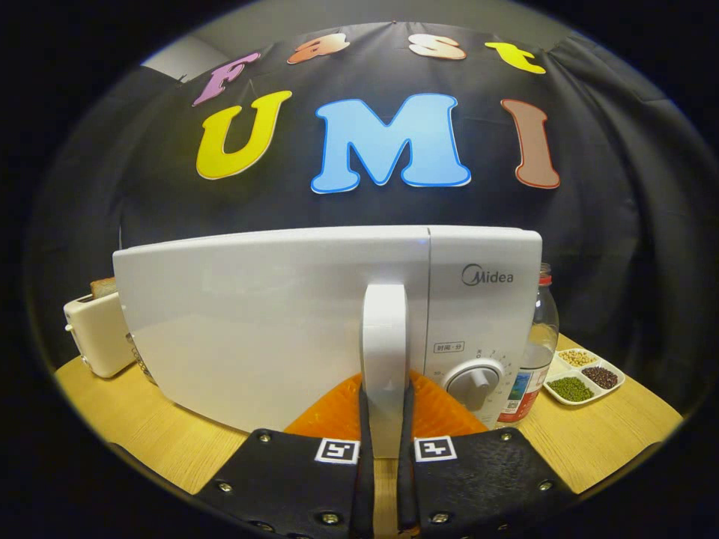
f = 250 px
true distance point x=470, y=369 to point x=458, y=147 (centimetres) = 50
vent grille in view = N
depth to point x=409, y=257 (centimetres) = 12
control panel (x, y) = x=481, y=299
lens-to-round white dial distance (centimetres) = 12
